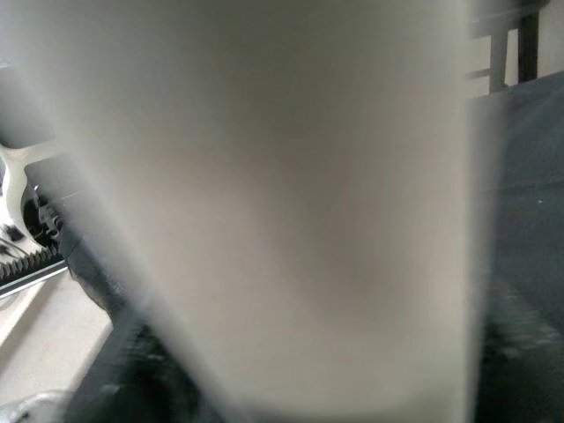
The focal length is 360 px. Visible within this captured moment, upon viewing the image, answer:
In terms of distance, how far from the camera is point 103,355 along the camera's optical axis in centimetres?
6.0

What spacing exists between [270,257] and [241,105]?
23mm

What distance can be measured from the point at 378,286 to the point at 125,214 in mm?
41

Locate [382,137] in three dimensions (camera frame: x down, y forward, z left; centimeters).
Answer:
(-0.9, 4.7, -1.4)

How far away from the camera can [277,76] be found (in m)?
0.043

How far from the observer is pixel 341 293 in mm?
58

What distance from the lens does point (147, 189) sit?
2.00 inches

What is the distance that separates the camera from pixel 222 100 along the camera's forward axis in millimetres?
45

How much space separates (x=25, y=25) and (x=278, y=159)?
0.033m

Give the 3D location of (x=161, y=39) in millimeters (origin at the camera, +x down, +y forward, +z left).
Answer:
(-20, 42, 14)

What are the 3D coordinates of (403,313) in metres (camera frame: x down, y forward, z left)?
(0.018, 0.061, -0.021)

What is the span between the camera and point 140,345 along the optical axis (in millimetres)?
62

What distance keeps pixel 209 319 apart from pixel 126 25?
1.79 inches

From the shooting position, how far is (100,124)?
0.152 ft

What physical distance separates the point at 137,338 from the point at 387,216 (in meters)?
0.048

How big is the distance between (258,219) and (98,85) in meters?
0.027

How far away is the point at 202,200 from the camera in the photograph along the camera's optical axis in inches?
2.01

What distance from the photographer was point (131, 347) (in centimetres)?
6.1
